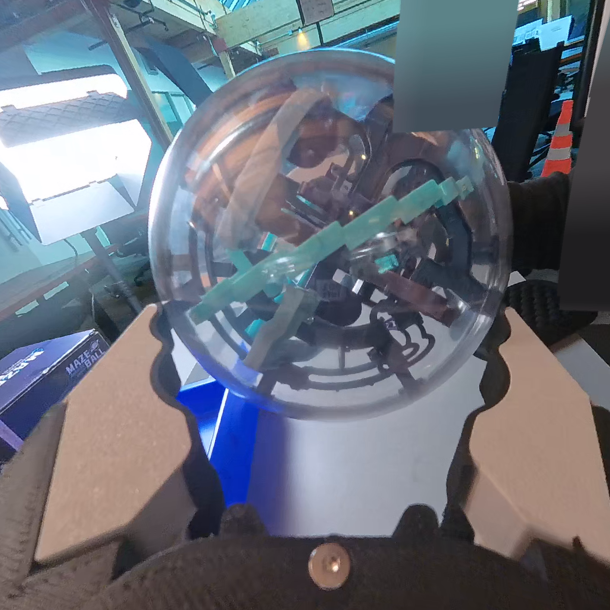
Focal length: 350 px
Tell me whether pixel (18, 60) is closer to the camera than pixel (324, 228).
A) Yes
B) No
B
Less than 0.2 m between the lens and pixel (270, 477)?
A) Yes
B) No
B
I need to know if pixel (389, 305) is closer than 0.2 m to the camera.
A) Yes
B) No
A
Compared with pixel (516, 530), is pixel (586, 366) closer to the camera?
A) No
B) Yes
A
